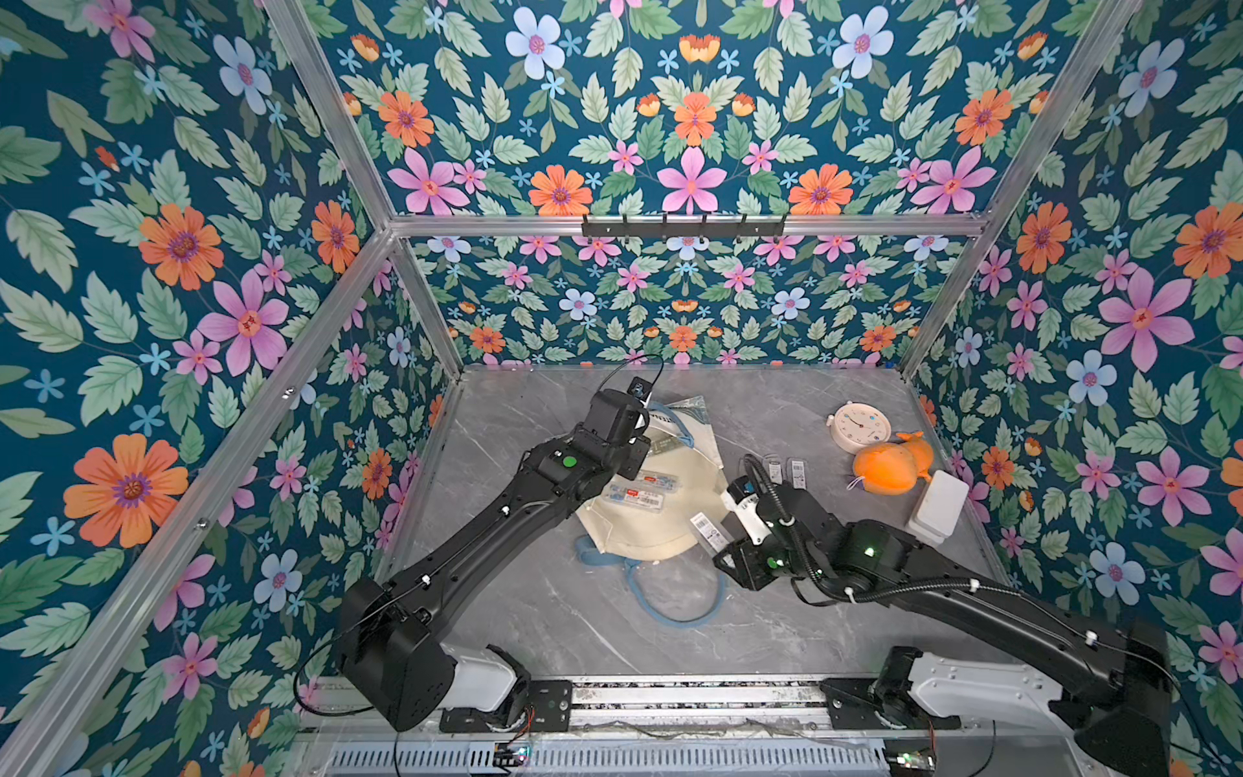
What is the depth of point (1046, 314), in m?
0.833
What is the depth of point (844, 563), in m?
0.520
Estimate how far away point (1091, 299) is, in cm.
74.4
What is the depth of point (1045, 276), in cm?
83.3
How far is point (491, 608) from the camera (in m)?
0.865
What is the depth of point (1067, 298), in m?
0.785
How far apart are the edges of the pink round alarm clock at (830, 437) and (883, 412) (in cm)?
14.8
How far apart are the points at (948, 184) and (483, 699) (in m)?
1.151
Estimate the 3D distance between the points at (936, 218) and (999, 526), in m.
0.631
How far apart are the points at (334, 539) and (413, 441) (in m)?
0.300
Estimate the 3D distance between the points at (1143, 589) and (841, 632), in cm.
42.5
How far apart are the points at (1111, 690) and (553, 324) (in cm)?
109.5
